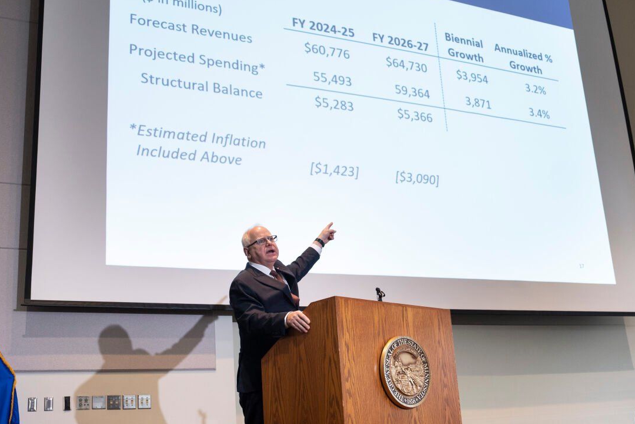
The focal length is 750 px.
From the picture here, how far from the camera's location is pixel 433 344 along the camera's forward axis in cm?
286

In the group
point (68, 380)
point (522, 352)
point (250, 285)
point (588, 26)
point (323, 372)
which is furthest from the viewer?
point (588, 26)

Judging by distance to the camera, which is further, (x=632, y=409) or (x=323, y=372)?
(x=632, y=409)

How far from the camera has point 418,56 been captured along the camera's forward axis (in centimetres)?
529

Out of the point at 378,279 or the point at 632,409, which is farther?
the point at 632,409

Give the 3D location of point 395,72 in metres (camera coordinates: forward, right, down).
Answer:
(5.15, 0.53, -0.95)

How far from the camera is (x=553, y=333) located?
18.1 feet

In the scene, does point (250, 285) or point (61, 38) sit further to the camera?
point (61, 38)

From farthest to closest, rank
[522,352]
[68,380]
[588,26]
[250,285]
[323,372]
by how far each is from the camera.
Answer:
[588,26] > [522,352] > [68,380] > [250,285] > [323,372]

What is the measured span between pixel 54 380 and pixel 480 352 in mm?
2826

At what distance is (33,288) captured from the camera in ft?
12.7

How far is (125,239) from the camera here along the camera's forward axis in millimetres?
4095

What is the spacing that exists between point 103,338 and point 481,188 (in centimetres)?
268

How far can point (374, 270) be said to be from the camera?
458 cm

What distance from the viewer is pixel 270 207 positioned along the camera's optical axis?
4.43m

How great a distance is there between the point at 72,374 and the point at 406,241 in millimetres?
2125

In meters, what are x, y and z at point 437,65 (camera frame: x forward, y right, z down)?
(5.34, 0.85, -1.04)

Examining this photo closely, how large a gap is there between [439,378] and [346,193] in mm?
2020

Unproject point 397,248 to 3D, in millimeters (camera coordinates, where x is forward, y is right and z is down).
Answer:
(4705, 506, 232)

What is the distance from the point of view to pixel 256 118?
4.58 m

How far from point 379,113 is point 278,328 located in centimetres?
254

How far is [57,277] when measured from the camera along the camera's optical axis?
13.0ft

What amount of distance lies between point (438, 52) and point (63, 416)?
11.3ft
